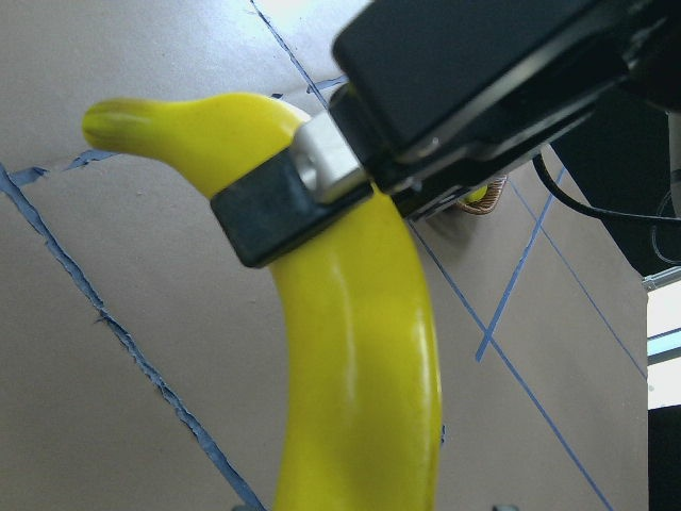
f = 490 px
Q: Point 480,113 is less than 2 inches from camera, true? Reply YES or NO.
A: NO
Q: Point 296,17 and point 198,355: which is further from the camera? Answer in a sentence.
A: Point 296,17 is the more distant one.
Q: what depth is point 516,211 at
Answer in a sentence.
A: It's 35.8 inches away.
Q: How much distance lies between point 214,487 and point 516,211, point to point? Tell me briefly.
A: 29.4 inches or so.
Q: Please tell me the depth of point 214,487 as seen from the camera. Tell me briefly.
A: Estimated at 13.1 inches.
